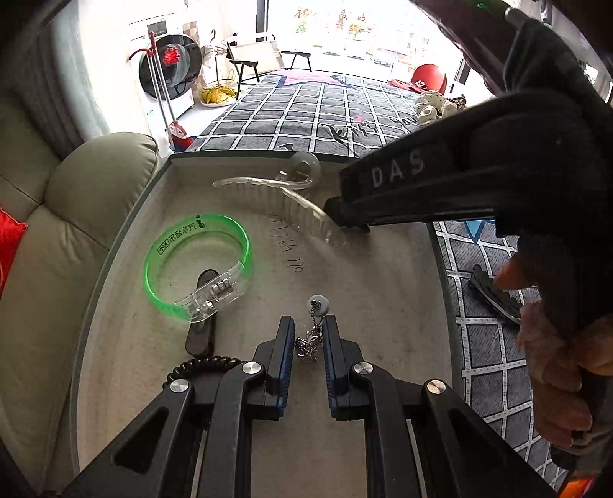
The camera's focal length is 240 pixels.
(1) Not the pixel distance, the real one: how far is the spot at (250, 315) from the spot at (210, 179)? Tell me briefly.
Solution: Approximately 12.0 cm.
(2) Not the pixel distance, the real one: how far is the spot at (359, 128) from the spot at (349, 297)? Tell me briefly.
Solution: Approximately 23.7 cm.
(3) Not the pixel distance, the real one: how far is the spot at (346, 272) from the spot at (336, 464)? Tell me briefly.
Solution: Approximately 12.0 cm.
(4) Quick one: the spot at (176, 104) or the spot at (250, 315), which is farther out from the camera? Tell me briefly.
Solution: The spot at (176, 104) is further away.
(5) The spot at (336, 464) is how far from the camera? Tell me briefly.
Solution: The depth is 9.3 cm.
